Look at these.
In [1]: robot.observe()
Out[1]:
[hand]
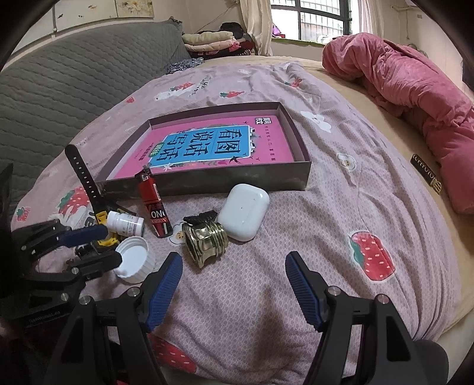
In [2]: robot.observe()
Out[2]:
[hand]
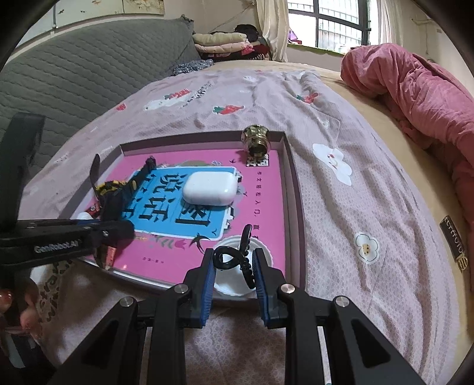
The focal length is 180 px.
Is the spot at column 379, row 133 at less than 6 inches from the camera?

No

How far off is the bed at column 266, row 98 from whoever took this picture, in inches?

Approximately 16.4 inches.

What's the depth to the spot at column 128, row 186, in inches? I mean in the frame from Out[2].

Close to 7.8 inches.

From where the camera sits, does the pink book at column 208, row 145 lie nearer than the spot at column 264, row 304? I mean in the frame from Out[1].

No

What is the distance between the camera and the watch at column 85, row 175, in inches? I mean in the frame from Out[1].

Close to 6.3 inches.

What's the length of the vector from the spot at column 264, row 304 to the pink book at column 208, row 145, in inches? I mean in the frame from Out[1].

Close to 9.6 inches.

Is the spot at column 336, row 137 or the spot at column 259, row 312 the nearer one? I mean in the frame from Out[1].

The spot at column 259, row 312, by the look of it.

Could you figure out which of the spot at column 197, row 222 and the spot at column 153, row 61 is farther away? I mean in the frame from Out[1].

It's the spot at column 153, row 61.

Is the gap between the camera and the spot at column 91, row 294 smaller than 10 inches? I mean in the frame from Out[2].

Yes

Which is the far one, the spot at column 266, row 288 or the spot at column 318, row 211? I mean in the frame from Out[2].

Probably the spot at column 318, row 211.

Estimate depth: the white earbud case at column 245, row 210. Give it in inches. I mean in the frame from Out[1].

The white earbud case at column 245, row 210 sits about 7.1 inches away.

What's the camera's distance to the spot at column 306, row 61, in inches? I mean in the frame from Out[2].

Looks like 71.4 inches.

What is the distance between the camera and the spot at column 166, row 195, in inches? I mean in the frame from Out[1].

Roughly 9.0 inches from the viewpoint.

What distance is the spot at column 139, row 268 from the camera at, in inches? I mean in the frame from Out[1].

5.9 inches or so.

